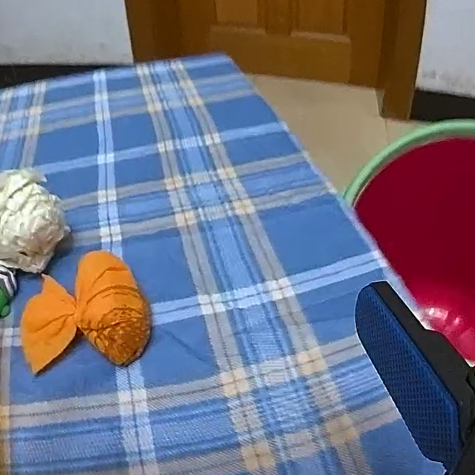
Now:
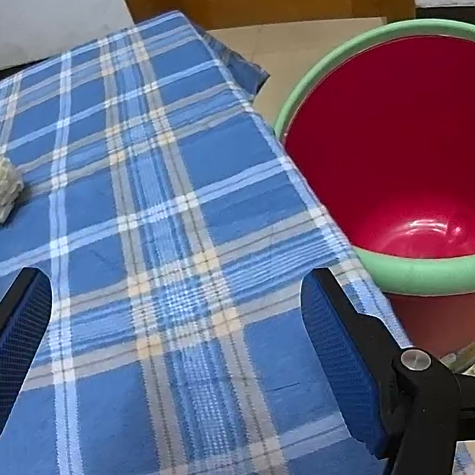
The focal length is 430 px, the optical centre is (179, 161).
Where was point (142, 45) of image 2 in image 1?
[193, 86]
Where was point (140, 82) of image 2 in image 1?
[198, 130]
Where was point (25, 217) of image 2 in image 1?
[68, 271]
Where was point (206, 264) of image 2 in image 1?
[312, 365]
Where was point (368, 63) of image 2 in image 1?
[427, 156]
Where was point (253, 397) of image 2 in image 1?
out of view
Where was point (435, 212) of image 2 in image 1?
[440, 303]
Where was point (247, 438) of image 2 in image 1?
out of view
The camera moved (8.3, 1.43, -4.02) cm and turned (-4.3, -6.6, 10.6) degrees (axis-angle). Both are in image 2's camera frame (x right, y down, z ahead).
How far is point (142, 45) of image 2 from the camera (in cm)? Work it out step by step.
Match in image 1: (193, 86)
Lens distortion: small
Without the rotation = (193, 86) rotated by (4.3, 6.6, -10.6) degrees = (226, 46)
Shift in x = 226 − 142 = 84 px
Pixels from centre = 226 − 179 = 47 px
Depth = (focal length × move right − pixels from centre × move ahead) ÷ shift = (430 × 8.3 − 47 × (-4.02)) ÷ 84 = (3569 − (-188.94)) ÷ 84 = 3757.94 ÷ 84 = 44.7 cm
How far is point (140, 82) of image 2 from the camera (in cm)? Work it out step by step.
Match in image 1: (198, 130)
Lens distortion: small
Without the rotation = (198, 130) rotated by (4.3, 6.6, -10.6) degrees = (239, 89)
Shift in x = 239 − 140 = 99 px
Pixels from centre = 239 − 179 = 60 px
Depth = (focal length × move right − pixels from centre × move ahead) ÷ shift = (430 × 8.3 − 60 × (-4.02)) ÷ 99 = (3569 − (-241.2)) ÷ 99 = 3810.2 ÷ 99 = 38.5 cm
